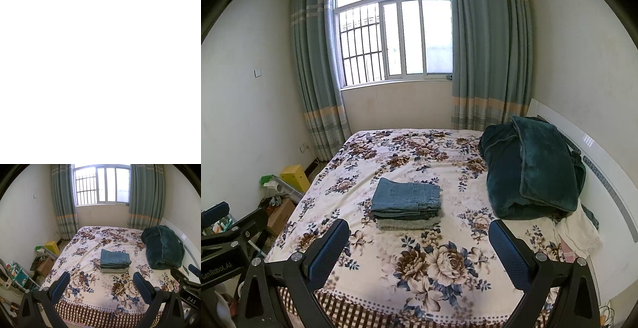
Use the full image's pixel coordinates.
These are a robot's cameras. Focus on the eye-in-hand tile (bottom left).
> What's the span of the blue denim pants at (115, 258) along its longest direction?
0.315m
> What is the depth value of the blue denim pants at (115, 258)?
0.794m
